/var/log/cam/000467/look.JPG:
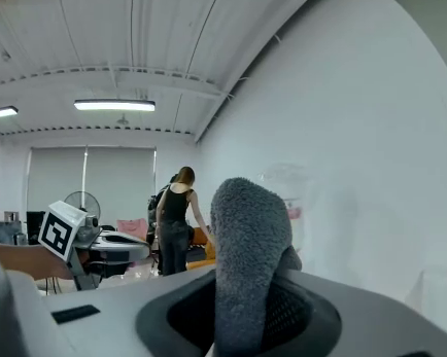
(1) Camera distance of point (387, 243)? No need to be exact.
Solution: 0.4 m
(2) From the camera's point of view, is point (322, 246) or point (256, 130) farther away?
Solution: Point (256, 130)
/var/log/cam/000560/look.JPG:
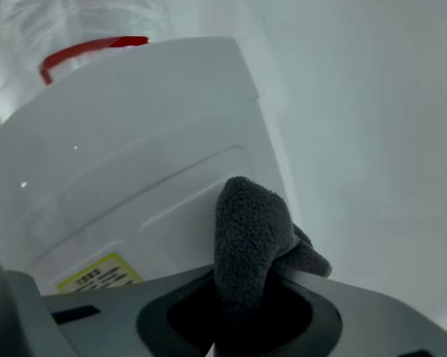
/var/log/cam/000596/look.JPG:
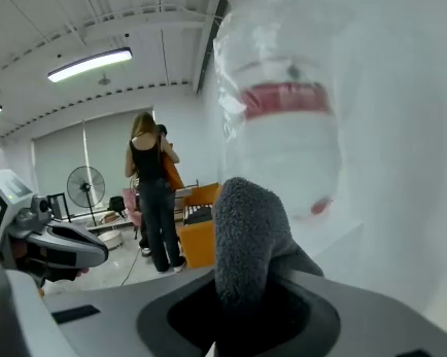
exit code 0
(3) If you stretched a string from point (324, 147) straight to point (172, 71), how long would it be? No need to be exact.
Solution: 3.3 m
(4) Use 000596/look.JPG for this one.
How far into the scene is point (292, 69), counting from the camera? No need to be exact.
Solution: 0.2 m
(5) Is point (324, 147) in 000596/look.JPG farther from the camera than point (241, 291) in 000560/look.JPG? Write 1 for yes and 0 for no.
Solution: 1
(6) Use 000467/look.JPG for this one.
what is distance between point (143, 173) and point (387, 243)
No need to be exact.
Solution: 4.2 m
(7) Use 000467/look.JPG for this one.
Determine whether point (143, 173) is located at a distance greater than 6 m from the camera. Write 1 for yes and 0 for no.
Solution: 0
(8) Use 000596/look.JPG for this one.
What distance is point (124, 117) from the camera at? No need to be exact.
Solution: 3.2 m
